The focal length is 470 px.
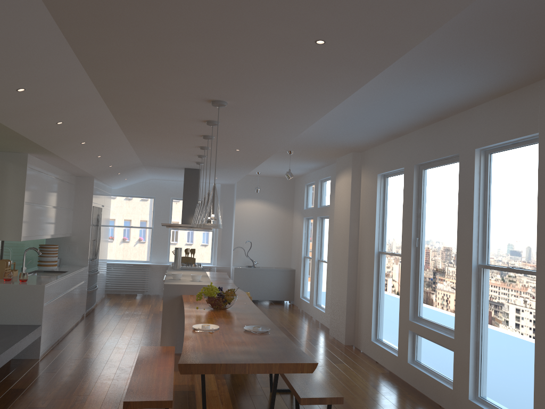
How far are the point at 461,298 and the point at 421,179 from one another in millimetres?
1442

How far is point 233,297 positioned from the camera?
4.80m

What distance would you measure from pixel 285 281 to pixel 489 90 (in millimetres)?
6956

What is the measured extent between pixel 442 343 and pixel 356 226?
2501mm

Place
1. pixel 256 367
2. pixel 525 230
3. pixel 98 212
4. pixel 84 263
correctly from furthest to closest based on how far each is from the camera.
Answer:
pixel 98 212, pixel 84 263, pixel 525 230, pixel 256 367

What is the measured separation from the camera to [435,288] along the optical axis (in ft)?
15.5

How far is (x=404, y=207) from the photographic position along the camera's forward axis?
5323 mm

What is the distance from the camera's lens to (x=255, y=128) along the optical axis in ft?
15.1

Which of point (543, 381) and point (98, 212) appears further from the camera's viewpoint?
point (98, 212)

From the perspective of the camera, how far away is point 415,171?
5.15 metres

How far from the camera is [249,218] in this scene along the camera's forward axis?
10.3 metres

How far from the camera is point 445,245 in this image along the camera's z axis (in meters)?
4.60

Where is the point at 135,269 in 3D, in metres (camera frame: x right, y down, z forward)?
(-2.99, 1.43, 10.34)

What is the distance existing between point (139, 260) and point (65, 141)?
603cm

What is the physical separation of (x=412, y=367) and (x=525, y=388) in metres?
1.57

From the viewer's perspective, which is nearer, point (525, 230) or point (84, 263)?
point (525, 230)

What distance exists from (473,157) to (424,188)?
3.23 feet

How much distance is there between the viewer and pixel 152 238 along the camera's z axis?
1052 centimetres

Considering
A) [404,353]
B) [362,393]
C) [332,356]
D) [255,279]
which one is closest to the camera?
[362,393]

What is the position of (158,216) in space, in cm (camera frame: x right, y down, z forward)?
(-254, 27, 1048)

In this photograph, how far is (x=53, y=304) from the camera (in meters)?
5.67

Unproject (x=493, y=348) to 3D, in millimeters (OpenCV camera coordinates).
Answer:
(1788, 1164, 3815)

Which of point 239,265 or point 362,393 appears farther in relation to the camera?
point 239,265
